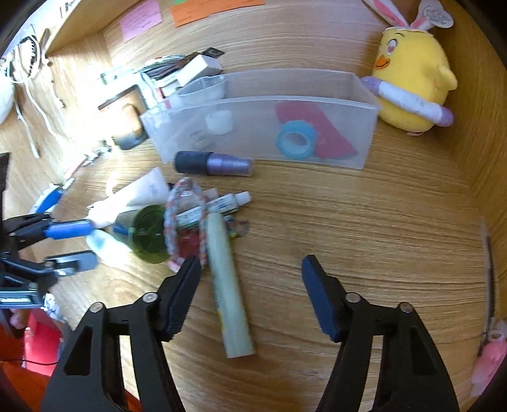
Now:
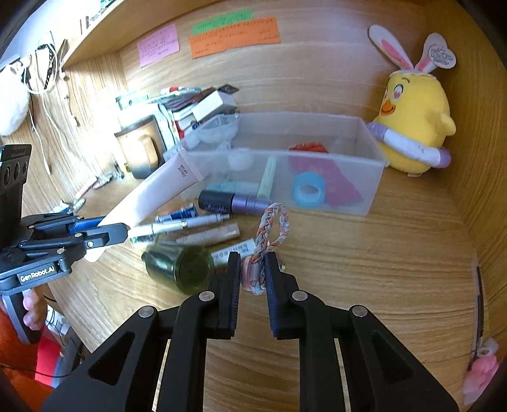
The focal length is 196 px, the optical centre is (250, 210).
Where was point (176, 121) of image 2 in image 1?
[160, 88]
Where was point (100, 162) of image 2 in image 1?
[88, 139]
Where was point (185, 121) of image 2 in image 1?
[169, 87]
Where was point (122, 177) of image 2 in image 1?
[109, 150]
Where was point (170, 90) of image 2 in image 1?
[154, 60]
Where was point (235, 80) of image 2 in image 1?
[220, 44]
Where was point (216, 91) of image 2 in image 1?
[200, 55]
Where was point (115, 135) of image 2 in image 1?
[98, 108]
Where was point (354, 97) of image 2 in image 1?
[347, 55]
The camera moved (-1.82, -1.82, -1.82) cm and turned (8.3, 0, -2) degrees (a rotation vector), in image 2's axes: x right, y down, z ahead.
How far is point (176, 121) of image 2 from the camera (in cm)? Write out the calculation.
In image 1: (160, 88)
Lens distortion: too large to triangulate
Estimated depth ≈ 36.0 cm
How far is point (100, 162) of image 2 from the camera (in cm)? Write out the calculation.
In image 1: (88, 139)
Lens distortion: too large to triangulate
Estimated depth ≈ 41.5 cm
